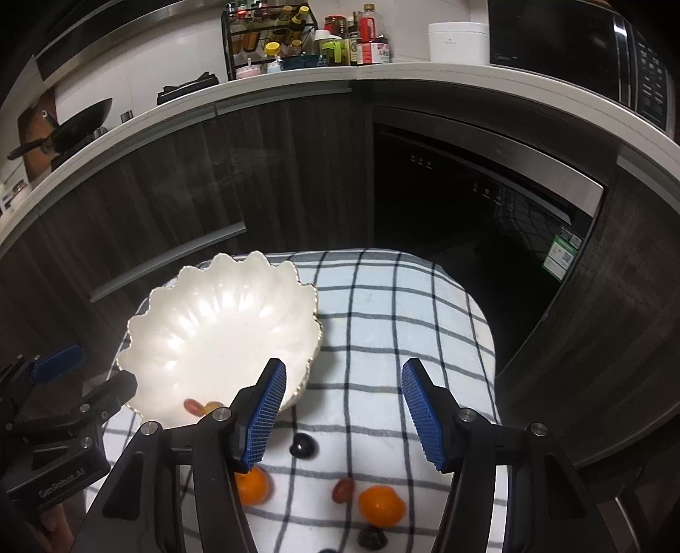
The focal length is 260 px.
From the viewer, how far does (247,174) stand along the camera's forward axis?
0.598m

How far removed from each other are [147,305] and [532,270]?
70.1cm

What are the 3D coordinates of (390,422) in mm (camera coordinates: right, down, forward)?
(51, 137, 254)

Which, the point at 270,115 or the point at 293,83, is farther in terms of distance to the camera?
the point at 270,115

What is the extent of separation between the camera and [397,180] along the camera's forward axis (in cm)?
63.5

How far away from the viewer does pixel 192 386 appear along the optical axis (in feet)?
0.941

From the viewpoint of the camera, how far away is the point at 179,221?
583 mm

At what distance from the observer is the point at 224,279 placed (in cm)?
37.3

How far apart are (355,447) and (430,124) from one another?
571 millimetres

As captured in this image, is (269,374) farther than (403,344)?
No

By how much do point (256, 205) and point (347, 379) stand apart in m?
0.562

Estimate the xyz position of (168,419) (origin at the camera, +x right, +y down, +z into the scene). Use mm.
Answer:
(-207, 149, 234)

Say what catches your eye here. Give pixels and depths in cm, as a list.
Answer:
- dark fruit [303,446]: 22.6 cm
- bowl [221,332]: 35.0 cm
- red fruit [343,489]: 19.6 cm

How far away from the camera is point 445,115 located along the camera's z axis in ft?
1.295

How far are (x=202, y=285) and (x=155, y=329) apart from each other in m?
0.103

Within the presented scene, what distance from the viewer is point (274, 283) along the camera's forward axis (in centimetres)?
36.0

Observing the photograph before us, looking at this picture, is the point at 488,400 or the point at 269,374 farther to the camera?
the point at 488,400

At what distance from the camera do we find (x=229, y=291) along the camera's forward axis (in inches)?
14.78
